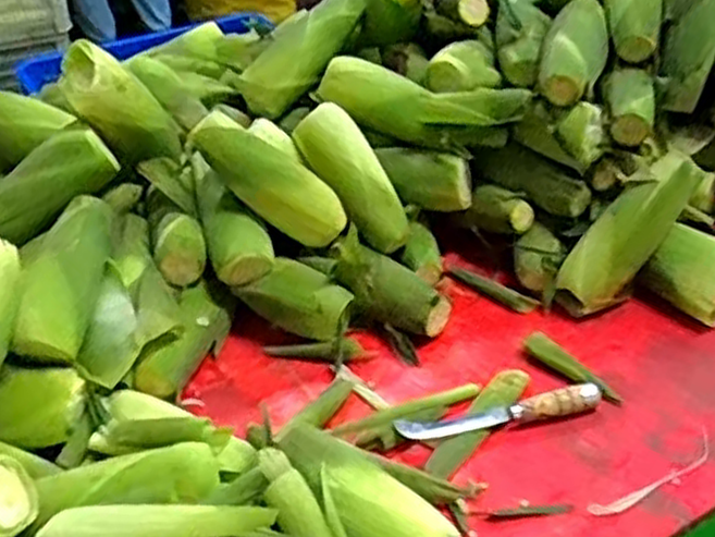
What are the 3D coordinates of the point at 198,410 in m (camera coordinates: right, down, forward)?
(-0.159, 0.142, 0.829)

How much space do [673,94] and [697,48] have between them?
0.09 meters

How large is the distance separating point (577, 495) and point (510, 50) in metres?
0.56

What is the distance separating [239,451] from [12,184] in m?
0.37

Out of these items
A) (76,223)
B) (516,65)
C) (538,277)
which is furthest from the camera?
(516,65)

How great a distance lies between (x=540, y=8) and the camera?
43.05 inches

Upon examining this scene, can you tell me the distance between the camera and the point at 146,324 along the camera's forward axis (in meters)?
0.80

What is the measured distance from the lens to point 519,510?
71.7 centimetres

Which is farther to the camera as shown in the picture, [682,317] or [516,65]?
[516,65]

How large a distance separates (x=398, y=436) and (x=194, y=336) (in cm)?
23.8

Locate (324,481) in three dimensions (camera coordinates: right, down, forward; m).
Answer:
(-0.027, 0.174, 0.674)

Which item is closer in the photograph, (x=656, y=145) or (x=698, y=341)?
(x=698, y=341)

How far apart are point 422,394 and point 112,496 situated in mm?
331

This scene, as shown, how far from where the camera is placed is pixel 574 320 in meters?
0.91

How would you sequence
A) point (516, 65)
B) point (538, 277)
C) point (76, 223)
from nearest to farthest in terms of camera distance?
point (76, 223) < point (538, 277) < point (516, 65)

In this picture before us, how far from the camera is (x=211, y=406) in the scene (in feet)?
2.74

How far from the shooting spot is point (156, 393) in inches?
32.03

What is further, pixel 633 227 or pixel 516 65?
pixel 516 65

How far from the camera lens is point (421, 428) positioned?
77.2 cm

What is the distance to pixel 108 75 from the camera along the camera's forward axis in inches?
34.06

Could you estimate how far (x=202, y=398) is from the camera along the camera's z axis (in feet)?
2.77

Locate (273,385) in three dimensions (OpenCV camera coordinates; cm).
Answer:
(-8.8, 12.3, 86.9)

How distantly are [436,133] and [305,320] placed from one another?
27.1 cm
